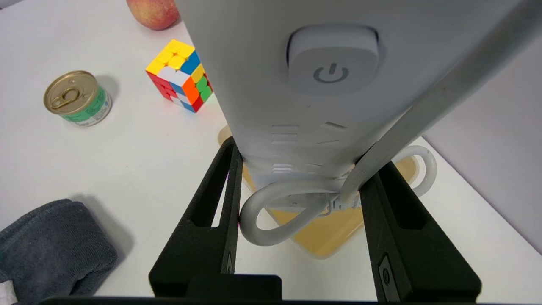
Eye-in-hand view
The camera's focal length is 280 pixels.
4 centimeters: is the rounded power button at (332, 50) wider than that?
No.
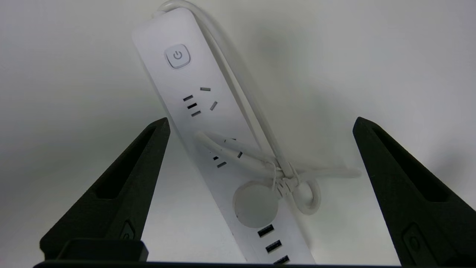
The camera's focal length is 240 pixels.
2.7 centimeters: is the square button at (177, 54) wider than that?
No.
